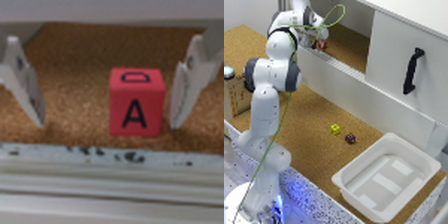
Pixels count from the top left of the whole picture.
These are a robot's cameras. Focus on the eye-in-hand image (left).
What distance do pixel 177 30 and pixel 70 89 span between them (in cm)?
23.9

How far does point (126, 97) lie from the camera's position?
177 millimetres

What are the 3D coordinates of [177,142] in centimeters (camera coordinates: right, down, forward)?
(4.2, 2.0, 18.7)

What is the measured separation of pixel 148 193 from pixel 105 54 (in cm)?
20.3

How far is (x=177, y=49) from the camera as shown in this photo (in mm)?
351

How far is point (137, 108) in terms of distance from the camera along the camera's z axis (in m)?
0.181

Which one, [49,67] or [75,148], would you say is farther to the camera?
[49,67]

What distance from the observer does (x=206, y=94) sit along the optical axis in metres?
0.248

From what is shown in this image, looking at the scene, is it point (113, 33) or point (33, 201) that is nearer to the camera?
point (33, 201)

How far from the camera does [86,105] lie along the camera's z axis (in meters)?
0.227

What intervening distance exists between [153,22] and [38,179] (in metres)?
0.342

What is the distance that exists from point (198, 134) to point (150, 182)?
51mm

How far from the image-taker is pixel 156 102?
179mm

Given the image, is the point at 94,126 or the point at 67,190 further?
the point at 94,126

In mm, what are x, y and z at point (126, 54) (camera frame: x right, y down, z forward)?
(14, -68, 331)

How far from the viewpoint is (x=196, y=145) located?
0.186m

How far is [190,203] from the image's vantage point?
161mm
